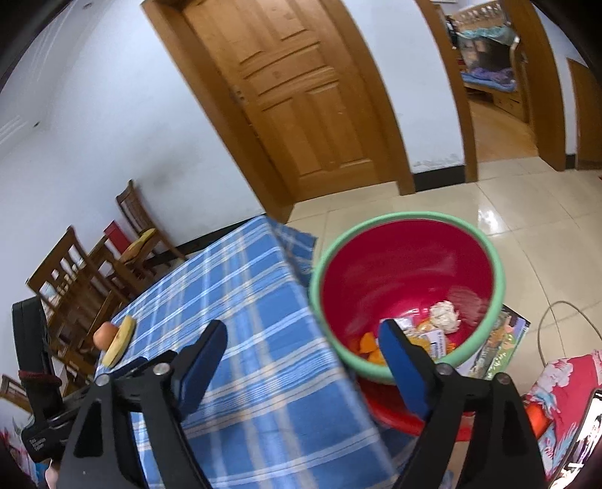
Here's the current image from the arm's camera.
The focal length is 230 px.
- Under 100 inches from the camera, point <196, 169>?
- yes
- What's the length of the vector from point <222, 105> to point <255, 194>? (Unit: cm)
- 64.1 centimeters
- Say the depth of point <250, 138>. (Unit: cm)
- 133.0 centimeters
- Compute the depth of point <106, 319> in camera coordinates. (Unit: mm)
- 875 millimeters
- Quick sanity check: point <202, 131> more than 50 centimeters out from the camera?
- yes
